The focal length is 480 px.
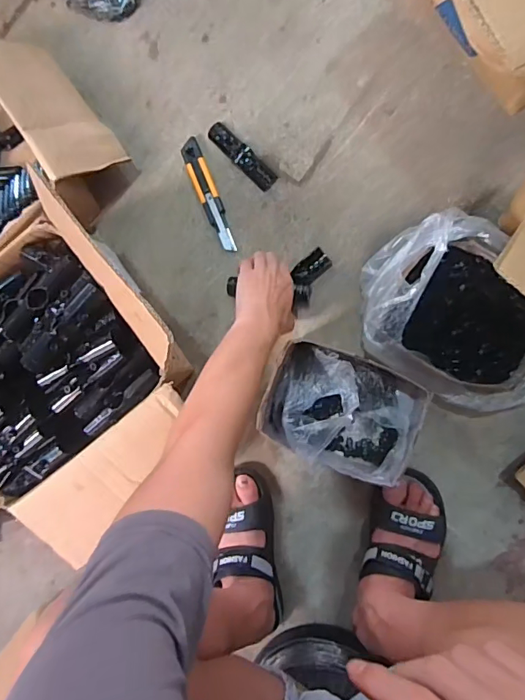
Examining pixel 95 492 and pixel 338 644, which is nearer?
pixel 95 492

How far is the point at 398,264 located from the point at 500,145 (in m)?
0.25

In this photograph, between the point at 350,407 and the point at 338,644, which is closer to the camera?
the point at 350,407

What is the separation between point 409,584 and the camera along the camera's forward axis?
642 mm

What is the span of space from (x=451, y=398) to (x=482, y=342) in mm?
101

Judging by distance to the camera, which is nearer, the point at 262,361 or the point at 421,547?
the point at 262,361

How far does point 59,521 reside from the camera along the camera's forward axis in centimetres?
68.5

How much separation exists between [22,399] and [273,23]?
2.199 ft

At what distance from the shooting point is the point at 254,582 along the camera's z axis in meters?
0.66

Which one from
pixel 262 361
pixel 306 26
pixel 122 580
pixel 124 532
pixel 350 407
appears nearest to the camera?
pixel 122 580

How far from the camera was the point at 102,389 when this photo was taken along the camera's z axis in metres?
0.64

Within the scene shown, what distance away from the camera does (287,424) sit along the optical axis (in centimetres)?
63.9

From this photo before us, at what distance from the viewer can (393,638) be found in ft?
1.87

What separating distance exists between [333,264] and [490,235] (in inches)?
8.55

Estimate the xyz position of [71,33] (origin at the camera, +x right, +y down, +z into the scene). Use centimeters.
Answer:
(-31.9, -52.8, 79.2)

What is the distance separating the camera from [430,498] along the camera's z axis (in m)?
0.68

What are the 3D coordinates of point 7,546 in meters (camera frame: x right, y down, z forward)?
(-0.442, 0.341, 0.824)

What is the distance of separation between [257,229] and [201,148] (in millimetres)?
159

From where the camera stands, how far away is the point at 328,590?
2.437 feet

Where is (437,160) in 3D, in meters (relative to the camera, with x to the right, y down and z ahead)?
(0.256, -0.279, 0.698)

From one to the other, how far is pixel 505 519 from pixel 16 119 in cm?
90.0

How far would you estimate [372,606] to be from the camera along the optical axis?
0.62 metres

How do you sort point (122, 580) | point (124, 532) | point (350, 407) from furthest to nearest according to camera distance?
point (350, 407) → point (124, 532) → point (122, 580)
